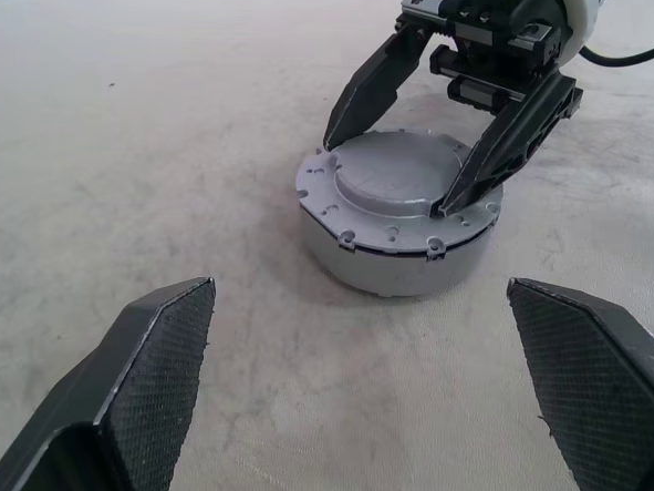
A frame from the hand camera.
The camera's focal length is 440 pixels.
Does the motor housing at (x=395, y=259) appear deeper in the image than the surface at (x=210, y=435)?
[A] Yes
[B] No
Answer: A
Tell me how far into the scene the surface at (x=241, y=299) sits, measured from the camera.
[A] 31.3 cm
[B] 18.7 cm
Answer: B
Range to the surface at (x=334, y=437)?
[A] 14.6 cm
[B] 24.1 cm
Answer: A
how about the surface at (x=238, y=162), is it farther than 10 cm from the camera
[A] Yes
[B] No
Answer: A
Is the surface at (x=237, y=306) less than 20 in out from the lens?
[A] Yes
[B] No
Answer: A
